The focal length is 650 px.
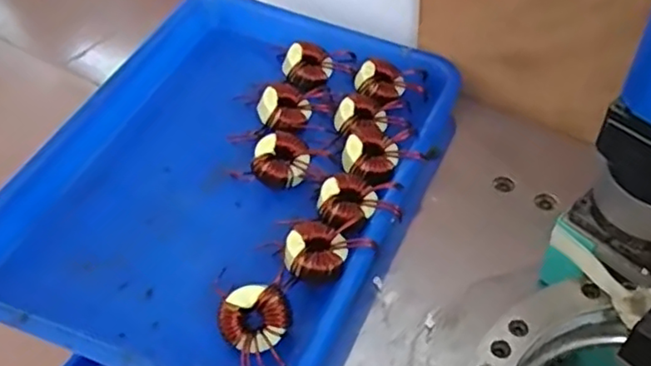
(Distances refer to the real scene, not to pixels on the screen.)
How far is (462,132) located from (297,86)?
0.145 meters

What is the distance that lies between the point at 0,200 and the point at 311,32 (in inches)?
11.10

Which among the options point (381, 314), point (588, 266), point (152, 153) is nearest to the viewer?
point (588, 266)

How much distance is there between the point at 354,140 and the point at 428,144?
0.200 ft

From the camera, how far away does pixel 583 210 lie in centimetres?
36.2

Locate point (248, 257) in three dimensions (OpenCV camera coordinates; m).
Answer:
(-0.051, 0.050, 0.434)

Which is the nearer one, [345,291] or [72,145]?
[345,291]

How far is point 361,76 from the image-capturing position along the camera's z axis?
533 mm

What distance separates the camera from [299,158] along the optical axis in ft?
1.545

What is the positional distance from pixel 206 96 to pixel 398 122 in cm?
16.4

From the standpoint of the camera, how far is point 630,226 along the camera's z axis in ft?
1.129

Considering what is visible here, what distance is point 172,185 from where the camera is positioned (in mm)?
499

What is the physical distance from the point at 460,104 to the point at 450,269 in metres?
0.187

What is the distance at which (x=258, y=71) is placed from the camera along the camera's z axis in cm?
55.3

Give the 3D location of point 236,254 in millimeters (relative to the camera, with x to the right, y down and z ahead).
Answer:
(-60, 49, 439)

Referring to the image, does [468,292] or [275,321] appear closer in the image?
[275,321]

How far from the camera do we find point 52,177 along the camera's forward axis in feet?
1.569

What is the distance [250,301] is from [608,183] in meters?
0.215

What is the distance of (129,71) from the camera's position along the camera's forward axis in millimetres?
539

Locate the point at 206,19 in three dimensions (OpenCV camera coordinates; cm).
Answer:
(-10.5, -14.5, 59.1)

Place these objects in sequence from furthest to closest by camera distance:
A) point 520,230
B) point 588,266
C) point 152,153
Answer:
point 152,153
point 520,230
point 588,266

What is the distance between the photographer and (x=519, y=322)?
0.358 meters

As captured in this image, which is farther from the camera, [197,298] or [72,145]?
[72,145]
